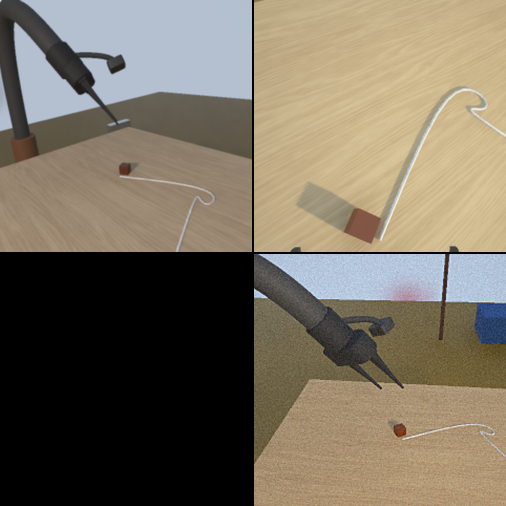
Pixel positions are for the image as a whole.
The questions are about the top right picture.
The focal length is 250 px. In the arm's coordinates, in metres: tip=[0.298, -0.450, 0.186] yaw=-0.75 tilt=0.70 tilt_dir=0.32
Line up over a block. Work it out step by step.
Block: pixel (362, 225)
Where the gripper would land if it went straight down: (336, 232)
Offset right in the picture: about 0.019 m
Offset up in the picture: about 0.006 m
Picture right, in the arm's axes = (cos(yaw), sin(yaw)) = (cos(-0.75), sin(-0.75)) = (0.732, -0.682)
Picture up, in the arm's axes = (-sin(yaw), cos(yaw)) = (0.682, 0.732)
Move = offset right * picture right + offset up * picture up = 0.019 * (0.732, -0.682) + 0.006 * (0.682, 0.732) = (0.018, -0.009) m
Target = tip + move = (0.298, -0.450) + (0.018, -0.009) = (0.316, -0.459) m
Length of the move = sqrt(0.018^2 + (-0.009)^2) = 0.02012 m
Lined up to begin with (within 0.02 m)? 0.02012 >= 0.02, so no
